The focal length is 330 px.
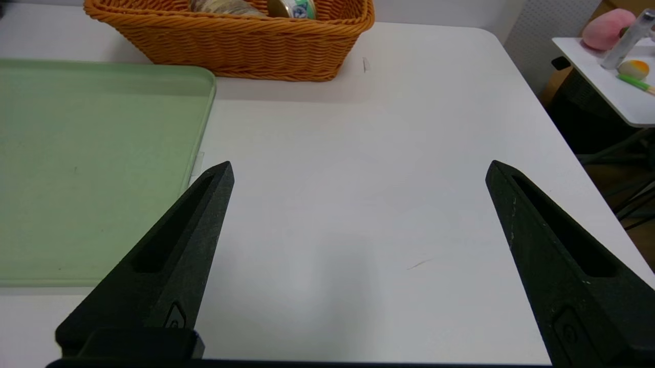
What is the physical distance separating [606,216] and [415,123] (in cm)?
20.6

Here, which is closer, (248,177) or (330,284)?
(330,284)

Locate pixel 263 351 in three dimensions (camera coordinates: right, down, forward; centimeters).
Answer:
(-4.5, 10.9, 22.1)

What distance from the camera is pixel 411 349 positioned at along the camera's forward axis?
0.23 metres

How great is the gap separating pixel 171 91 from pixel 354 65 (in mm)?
234

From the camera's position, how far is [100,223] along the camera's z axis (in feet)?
0.89

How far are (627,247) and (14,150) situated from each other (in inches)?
22.45

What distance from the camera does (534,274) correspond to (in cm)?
9.5

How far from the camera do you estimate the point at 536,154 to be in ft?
1.20

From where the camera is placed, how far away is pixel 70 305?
0.752ft

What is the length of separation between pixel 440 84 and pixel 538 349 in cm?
32.3

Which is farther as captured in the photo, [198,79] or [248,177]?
[198,79]

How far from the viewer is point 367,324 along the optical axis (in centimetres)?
23.7

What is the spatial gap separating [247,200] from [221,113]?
126 millimetres

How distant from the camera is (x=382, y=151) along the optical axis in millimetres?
351

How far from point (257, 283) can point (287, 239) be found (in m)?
0.04

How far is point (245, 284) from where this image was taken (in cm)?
24.9

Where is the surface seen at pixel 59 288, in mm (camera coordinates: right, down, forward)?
(-194, 72, 236)

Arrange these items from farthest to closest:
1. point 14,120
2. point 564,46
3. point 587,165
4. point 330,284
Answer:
point 587,165 → point 564,46 → point 14,120 → point 330,284

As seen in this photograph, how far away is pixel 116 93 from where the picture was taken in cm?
37.2

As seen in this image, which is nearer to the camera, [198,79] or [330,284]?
[330,284]

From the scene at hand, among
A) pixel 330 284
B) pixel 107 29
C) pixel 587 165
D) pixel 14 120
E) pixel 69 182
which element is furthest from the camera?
pixel 587 165

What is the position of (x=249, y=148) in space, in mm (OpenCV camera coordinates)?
(-82, -40, 338)
